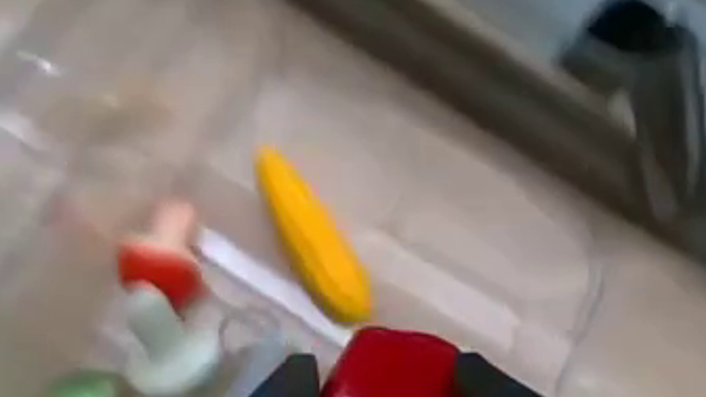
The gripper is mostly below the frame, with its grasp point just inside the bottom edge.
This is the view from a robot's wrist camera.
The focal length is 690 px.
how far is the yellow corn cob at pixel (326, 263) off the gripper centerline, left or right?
Just about 8 mm left.
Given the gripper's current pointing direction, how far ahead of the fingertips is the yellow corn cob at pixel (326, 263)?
110 mm more.
